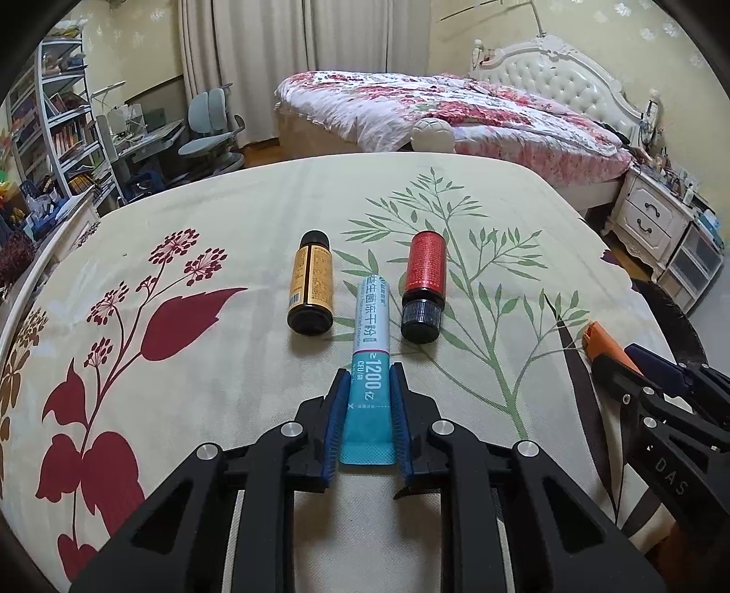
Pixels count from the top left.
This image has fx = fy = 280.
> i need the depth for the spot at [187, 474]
Somewhere near 5.1 cm.
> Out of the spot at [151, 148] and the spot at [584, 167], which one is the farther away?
The farther one is the spot at [151, 148].
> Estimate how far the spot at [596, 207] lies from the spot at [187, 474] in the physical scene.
221.6 cm or so.
